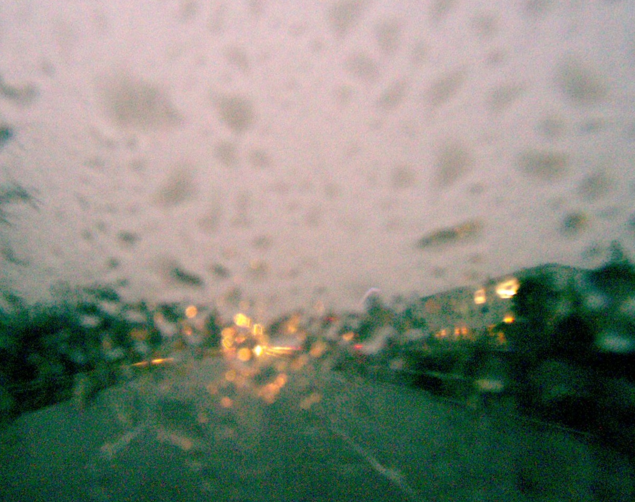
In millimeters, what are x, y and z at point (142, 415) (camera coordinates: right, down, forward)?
(-4422, 4073, 11218)

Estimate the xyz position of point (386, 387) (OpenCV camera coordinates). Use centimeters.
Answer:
(247, 494, 1764)

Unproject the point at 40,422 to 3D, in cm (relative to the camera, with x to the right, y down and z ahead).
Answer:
(-676, 406, 1035)

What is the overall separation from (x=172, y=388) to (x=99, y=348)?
20.5 m

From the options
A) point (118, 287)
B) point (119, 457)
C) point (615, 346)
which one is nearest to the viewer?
point (119, 457)

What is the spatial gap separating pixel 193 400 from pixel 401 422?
725 centimetres

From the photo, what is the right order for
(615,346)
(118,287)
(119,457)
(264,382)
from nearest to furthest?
1. (119,457)
2. (264,382)
3. (615,346)
4. (118,287)

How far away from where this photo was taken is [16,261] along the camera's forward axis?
24.4m

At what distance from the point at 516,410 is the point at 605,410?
4.98 feet

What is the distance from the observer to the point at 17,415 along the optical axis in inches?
460

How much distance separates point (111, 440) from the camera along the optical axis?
8.01 m

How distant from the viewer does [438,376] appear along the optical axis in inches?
676

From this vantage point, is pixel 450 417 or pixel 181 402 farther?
pixel 181 402

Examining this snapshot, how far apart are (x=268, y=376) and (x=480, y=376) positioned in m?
13.5

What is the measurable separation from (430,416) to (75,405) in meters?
10.6

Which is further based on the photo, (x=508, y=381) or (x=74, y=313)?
(x=74, y=313)

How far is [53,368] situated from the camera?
83.8 feet

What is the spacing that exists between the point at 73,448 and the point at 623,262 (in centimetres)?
7605

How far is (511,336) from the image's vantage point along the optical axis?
39381mm

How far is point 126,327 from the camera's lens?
61346 mm

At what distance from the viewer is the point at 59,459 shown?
6635 millimetres

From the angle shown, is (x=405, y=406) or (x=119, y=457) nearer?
(x=119, y=457)

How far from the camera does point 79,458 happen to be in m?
6.65
